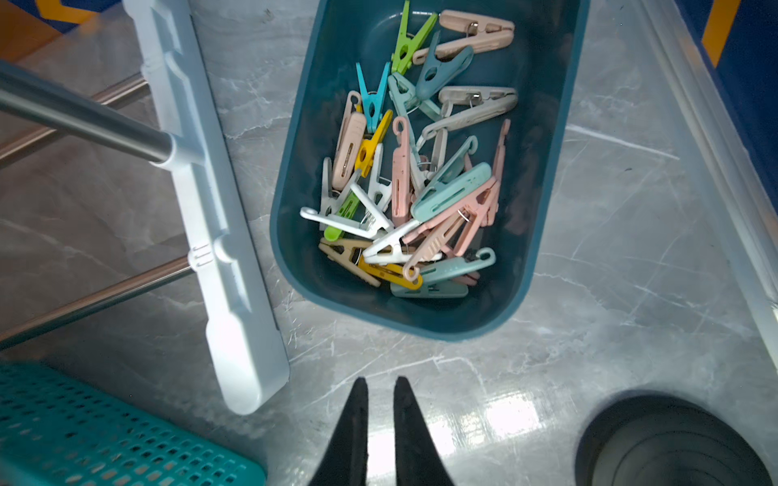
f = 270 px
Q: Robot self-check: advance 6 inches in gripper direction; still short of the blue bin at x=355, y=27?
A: Yes.
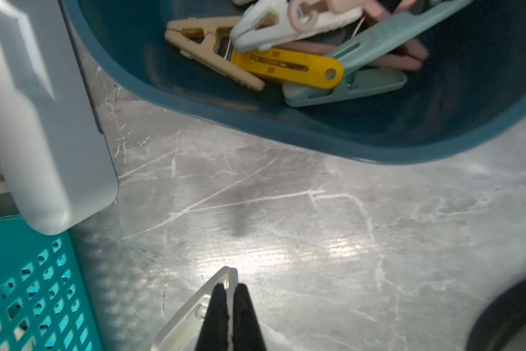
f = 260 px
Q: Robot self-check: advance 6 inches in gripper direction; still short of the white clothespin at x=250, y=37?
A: No.
